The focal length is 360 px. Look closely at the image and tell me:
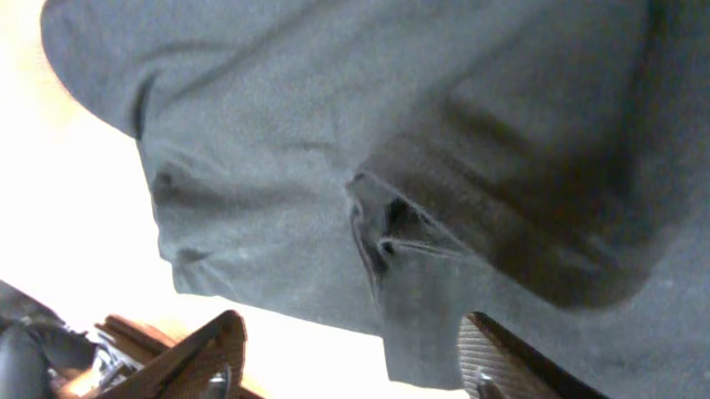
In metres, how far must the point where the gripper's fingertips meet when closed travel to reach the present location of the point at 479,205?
0.058

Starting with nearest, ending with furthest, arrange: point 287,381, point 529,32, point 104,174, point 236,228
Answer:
point 529,32 < point 236,228 < point 287,381 < point 104,174

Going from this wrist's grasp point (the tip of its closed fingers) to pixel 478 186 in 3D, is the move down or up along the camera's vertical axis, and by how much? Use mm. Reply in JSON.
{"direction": "up", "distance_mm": 39}

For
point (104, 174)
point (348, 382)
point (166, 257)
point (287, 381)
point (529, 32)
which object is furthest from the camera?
point (104, 174)

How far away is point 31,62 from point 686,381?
458mm

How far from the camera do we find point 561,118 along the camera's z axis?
0.378 ft

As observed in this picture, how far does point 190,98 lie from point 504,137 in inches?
5.84

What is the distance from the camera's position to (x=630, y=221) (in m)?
0.116

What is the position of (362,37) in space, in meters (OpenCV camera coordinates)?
(0.004, -0.060, 0.134)

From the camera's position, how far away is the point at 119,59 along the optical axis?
0.199m

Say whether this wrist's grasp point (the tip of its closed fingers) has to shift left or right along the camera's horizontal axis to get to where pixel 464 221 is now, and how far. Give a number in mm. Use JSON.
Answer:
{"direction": "right", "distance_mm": 36}

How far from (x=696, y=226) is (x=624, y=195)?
0.020 metres

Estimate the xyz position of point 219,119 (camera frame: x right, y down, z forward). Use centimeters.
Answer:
(-6.3, -3.8, 17.1)

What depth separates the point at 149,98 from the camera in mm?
203

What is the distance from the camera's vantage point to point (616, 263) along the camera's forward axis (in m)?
0.119

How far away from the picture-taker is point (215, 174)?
0.192 m

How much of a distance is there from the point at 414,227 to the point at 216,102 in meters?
0.109

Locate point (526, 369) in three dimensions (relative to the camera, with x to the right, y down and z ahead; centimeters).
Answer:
(3.0, 3.0, 6.2)

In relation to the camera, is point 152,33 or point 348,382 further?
point 348,382

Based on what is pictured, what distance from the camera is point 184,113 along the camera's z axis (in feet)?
0.605

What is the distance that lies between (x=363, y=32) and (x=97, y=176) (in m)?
0.293

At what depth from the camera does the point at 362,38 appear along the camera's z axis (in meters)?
0.134

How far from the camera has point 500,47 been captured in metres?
0.117

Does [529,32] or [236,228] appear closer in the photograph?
[529,32]

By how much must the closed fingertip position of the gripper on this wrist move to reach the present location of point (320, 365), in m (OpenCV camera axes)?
(-0.022, 0.083, 0.158)

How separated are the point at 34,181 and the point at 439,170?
453mm

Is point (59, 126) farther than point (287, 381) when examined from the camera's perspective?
Yes
